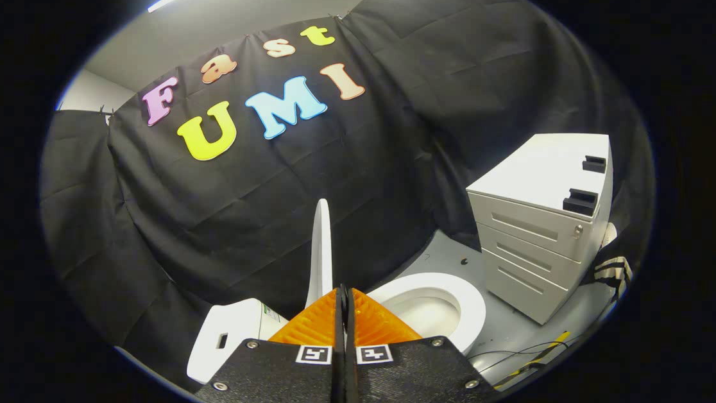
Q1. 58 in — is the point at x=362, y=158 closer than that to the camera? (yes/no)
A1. yes

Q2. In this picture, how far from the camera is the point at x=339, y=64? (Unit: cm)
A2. That's 99.1 cm.

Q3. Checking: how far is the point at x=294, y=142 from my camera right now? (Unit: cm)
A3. Roughly 94.6 cm.

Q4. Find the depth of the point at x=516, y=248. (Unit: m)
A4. Close to 0.411 m.

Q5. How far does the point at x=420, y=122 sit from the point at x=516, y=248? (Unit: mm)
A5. Around 948 mm.

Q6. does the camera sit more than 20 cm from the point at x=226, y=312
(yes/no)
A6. yes

